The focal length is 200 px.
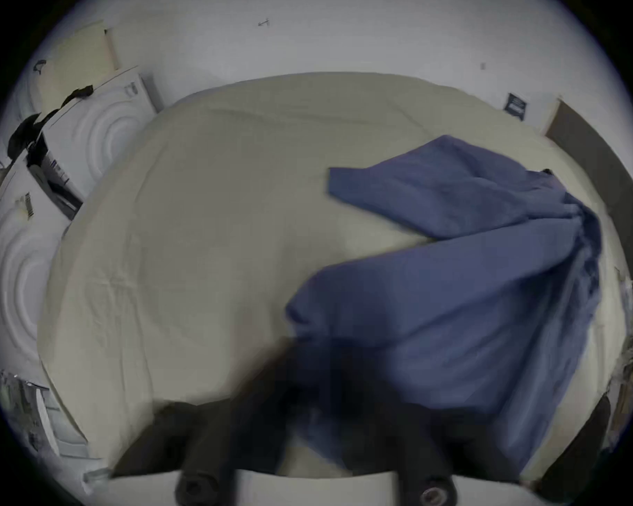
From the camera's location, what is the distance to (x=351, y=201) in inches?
6.53

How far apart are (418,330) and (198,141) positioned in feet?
1.29

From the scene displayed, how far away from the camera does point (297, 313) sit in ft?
0.39

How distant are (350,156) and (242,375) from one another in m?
0.23

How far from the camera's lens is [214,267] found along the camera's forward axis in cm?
14.7

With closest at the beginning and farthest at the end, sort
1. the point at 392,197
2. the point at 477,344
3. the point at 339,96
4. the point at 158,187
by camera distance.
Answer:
the point at 477,344 < the point at 392,197 < the point at 158,187 < the point at 339,96

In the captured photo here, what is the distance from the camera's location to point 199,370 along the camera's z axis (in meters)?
0.11

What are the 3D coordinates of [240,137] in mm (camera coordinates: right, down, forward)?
(-113, -172, 247)

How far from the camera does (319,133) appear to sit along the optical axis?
9.08 inches

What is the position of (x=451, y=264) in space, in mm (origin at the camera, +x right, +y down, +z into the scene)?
(96, 8, 118)

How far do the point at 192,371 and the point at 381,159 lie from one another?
264 mm

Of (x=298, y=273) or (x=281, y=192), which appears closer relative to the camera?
(x=298, y=273)

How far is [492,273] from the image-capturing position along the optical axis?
0.11 metres

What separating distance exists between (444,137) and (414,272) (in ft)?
0.78

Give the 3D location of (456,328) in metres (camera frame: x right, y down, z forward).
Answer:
(0.096, 0.051, 0.106)

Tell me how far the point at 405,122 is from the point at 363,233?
0.775 ft

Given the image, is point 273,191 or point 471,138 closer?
point 273,191

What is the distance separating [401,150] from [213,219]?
22.4 cm

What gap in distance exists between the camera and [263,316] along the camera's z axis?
4.98 inches

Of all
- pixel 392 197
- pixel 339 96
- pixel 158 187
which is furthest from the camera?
pixel 339 96

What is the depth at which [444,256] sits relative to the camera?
0.399 ft

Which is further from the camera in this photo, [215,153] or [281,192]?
[215,153]

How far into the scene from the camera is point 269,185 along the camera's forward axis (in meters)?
0.18
